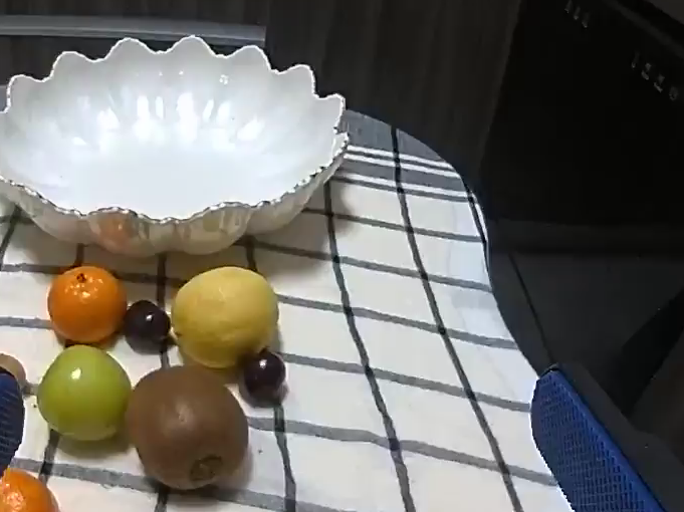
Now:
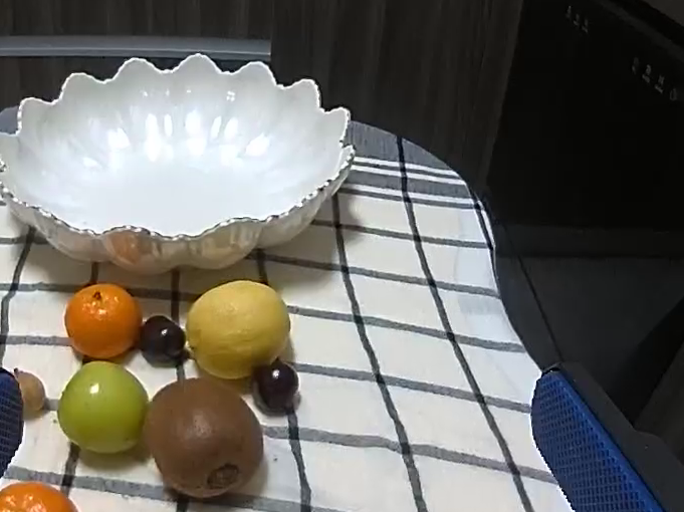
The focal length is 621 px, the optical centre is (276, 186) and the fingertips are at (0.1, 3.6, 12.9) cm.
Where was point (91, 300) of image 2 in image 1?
[76, 282]
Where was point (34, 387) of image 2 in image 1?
[14, 370]
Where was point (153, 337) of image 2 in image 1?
[137, 322]
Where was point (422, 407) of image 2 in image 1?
[411, 401]
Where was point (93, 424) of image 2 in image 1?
[74, 410]
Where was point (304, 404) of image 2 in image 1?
[291, 395]
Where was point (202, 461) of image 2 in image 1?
[184, 451]
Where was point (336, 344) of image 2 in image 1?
[325, 335]
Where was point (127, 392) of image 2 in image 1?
[109, 378]
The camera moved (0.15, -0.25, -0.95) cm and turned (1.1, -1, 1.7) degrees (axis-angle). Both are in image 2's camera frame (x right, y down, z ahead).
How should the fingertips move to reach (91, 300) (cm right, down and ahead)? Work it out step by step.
In image 1: (76, 282)
Lens distortion: small
With the camera's turn undone = (76, 282) rotated by (-1.1, 1, -1.7) degrees = (90, 299)
Disparity in x = 90 − 91 = -1 px, too small to triangulate
Depth ≈ 35.6 cm
Right of the camera ≈ -11.0 cm
Down from the camera ≈ 6.8 cm
From the fingertips = (right, down, depth) − fingertips = (-11.0, 6.8, 35.6) − (0.1, 3.6, 12.9) = (-11.1, 3.2, 22.7) cm
Between the fingers? no
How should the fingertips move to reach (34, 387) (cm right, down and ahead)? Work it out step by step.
In image 1: (14, 370)
Lens distortion: too large to triangulate
Depth ≈ 31.5 cm
Right of the camera ≈ -13.5 cm
Down from the camera ≈ 11.2 cm
From the fingertips = (right, down, depth) − fingertips = (-13.5, 11.2, 31.5) − (0.1, 3.6, 12.9) = (-13.6, 7.6, 18.6) cm
Between the fingers? no
